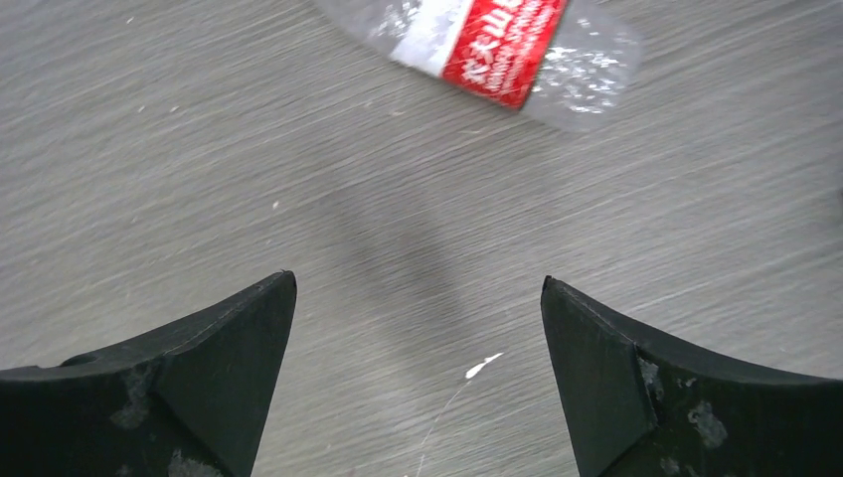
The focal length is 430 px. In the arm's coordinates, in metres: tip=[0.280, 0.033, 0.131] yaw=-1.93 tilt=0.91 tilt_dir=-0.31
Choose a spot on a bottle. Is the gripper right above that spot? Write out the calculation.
Bottle: pixel (543, 55)
Going straight down, the gripper lands at: (431, 272)
Gap right in the image ≈ 0.058 m
Gap up in the image ≈ 0.110 m
Image right, in the arm's axes = (cos(yaw), sin(yaw)) = (cos(-1.93), sin(-1.93)) = (-0.352, -0.936)
Image up, in the arm's axes = (-sin(yaw), cos(yaw)) = (0.936, -0.352)
Move = gap right × image right + gap up × image up = 0.058 × (-0.352, -0.936) + 0.110 × (0.936, -0.352) = (0.083, -0.093) m
Target = tip + move = (0.280, 0.033) + (0.083, -0.093) = (0.363, -0.060) m
Length of the move = √(0.083² + (-0.093)²) = 0.125 m
Lined up (within 0.02 m)? 0.125 ≥ 0.02, so no
